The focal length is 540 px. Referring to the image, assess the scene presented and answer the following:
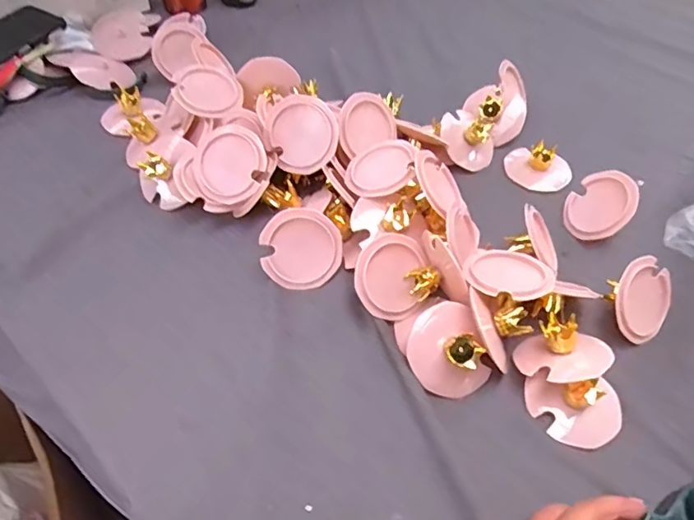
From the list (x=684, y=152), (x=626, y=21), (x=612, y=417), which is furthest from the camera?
(x=626, y=21)

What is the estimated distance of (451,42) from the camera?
2.728 feet

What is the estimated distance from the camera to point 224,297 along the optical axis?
53.9 cm

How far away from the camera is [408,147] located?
1.776 feet

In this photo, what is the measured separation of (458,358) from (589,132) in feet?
1.478

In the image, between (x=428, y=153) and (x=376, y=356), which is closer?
(x=376, y=356)

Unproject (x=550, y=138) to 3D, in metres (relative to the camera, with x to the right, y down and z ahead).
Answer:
(0.269, -0.160, 0.712)

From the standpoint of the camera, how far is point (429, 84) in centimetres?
77.7

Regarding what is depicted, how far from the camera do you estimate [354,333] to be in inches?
18.56

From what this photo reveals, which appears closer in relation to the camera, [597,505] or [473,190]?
[597,505]

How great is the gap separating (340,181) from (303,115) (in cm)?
7.7

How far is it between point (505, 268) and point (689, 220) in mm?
267

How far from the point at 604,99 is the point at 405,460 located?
2.039ft

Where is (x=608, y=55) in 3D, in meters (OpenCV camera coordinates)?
(0.410, -0.320, 0.844)

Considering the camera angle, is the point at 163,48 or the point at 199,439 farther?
the point at 163,48

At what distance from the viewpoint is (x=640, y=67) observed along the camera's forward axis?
0.819 meters

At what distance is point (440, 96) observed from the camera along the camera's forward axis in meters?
0.771

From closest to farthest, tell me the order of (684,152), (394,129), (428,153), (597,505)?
(597,505) → (428,153) → (394,129) → (684,152)

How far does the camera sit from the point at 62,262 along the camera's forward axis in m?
0.553

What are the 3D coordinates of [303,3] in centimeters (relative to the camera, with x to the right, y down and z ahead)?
(-7.1, -42.1, 88.6)

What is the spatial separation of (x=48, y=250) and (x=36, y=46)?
0.312m

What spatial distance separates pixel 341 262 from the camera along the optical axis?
51.1cm

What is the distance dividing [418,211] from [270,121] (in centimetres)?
17.7
